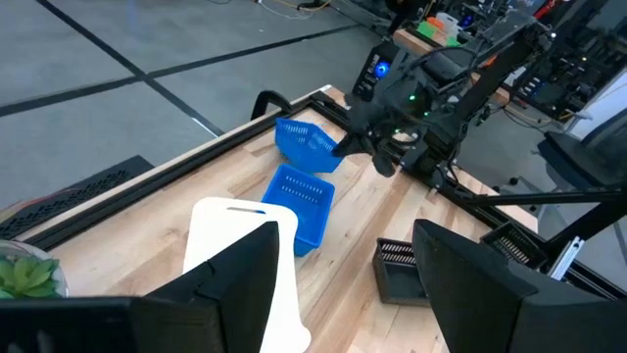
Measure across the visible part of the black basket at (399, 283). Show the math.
Physical span ≈ 11.1 cm
Edge pixels: (391, 240), (405, 304)
Span in pixels = √((405 − 391)² + (304 − 240)²) = 66 px
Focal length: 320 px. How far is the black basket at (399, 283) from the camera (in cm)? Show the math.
Depth = focal length × physical span / span in pixels = 320 × 11.1 / 66 = 53.8 cm
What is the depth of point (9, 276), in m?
0.278
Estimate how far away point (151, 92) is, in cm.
197.2
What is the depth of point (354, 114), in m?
0.592
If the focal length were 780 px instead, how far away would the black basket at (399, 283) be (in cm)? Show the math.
Depth = focal length × physical span / span in pixels = 780 × 11.1 / 66 = 131.2 cm
